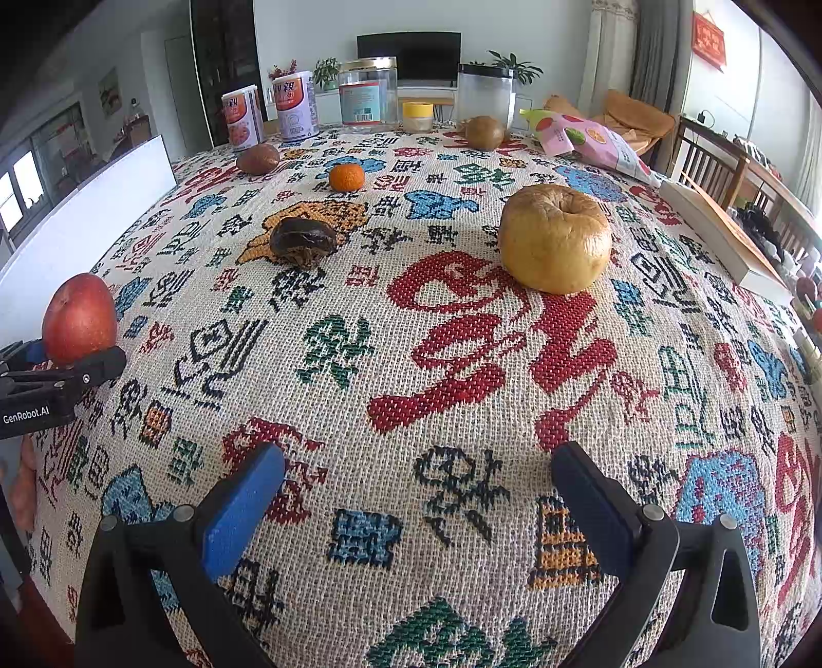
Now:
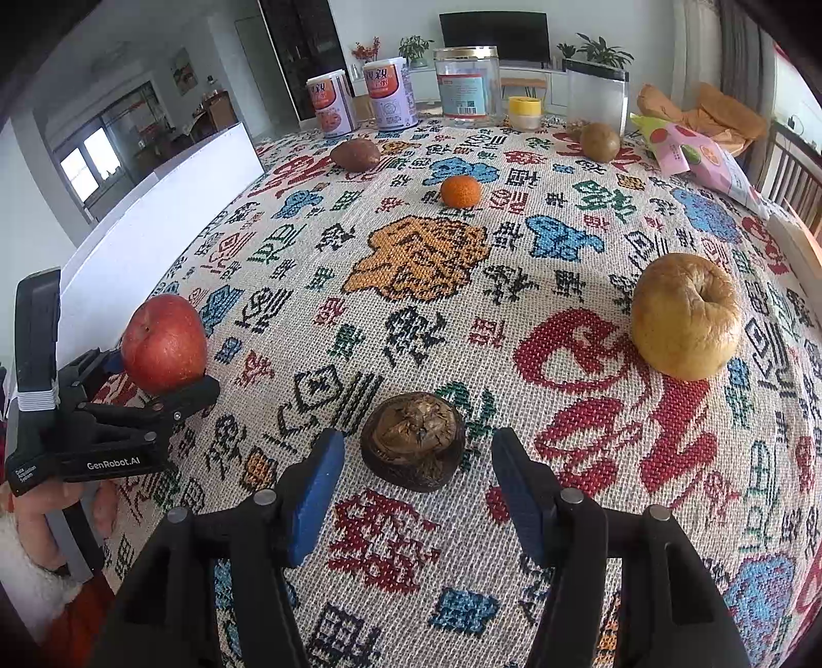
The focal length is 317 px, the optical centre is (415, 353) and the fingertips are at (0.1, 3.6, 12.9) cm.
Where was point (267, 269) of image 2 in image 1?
[174, 258]
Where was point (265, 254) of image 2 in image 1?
[173, 247]
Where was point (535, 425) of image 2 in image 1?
[410, 341]
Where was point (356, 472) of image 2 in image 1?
[242, 405]
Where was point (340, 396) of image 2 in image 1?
[230, 342]
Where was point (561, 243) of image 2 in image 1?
[437, 208]
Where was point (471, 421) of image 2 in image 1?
[347, 344]
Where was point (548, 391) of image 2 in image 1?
[422, 313]
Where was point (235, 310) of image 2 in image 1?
[143, 295]
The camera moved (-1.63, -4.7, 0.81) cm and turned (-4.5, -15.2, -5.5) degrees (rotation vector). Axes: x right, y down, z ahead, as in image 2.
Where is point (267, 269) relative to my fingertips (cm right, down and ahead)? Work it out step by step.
Same point in image 1: (174, 258)
Lens distortion: too large to triangulate
Estimated depth ≈ 23.5 cm
Right of the camera ≈ -12.2 cm
Down from the camera ≈ -6.9 cm
Offset = (right, down, depth) - fingertips = (-12.2, -6.9, 23.5) - (0.1, 3.6, 12.9) = (-12.3, -10.5, 10.6) cm
Would closing now pinch that exact spot? no
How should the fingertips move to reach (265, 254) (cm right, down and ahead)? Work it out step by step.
Same point in image 1: (173, 247)
Lens distortion: too large to triangulate
Estimated depth ≈ 25.1 cm
Right of the camera ≈ -13.4 cm
Down from the camera ≈ -8.9 cm
Offset = (right, down, depth) - fingertips = (-13.4, -8.9, 25.1) - (0.1, 3.6, 12.9) = (-13.5, -12.5, 12.2) cm
Would closing now pinch that exact spot? no
